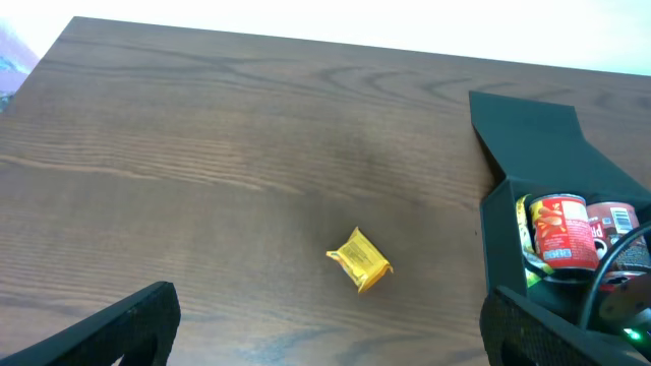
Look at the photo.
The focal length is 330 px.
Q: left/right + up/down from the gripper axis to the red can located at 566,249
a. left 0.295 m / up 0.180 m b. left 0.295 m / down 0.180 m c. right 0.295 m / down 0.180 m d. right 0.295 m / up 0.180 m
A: c
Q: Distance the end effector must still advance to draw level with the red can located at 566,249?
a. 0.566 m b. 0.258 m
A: b
